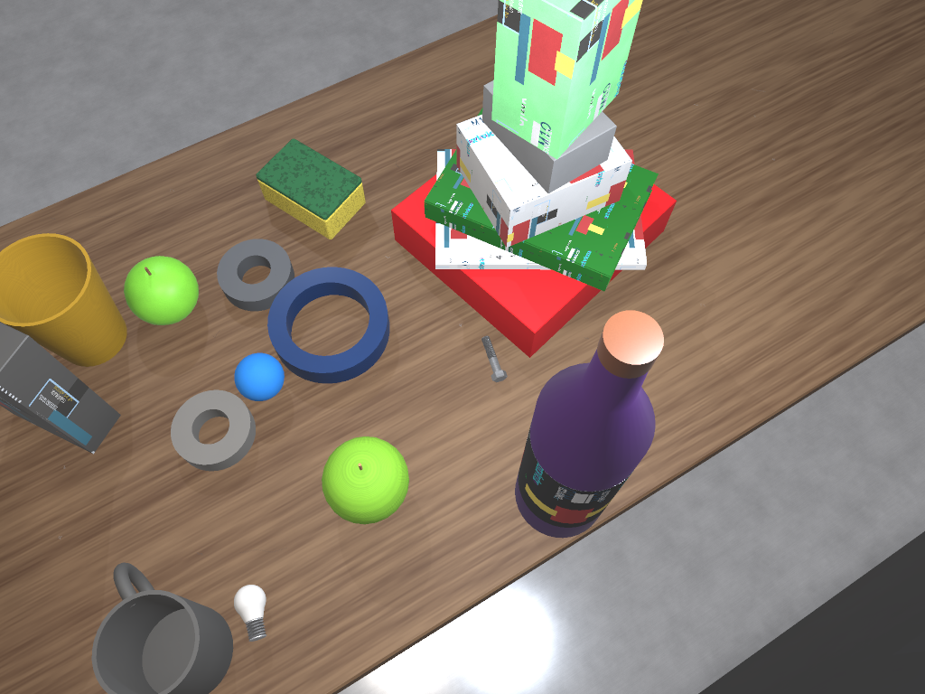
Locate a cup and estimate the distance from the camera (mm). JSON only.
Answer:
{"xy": [50, 288], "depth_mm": 670}

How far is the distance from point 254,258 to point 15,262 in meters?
0.20

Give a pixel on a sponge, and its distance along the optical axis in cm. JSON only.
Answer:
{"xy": [312, 188], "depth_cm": 72.9}

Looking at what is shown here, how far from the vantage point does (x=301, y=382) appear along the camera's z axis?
2.246 ft

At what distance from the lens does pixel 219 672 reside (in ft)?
1.85

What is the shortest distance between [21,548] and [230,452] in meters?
0.19

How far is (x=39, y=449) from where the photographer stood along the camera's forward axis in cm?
65.6

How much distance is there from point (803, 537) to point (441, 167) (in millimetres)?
1018

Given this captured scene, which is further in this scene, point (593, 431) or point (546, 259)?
point (546, 259)

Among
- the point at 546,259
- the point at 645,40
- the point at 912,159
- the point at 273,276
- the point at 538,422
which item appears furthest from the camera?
the point at 645,40

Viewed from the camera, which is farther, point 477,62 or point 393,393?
point 477,62

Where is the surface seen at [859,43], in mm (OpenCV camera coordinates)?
(461, -352, 872)

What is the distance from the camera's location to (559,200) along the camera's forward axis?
0.62 m

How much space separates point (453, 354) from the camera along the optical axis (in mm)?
697

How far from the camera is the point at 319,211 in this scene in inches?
28.26

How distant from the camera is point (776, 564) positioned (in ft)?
4.31

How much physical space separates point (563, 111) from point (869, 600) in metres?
0.92

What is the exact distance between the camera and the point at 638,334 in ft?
1.22

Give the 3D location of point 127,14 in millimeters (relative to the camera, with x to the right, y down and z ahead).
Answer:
(-842, -838, 1888)
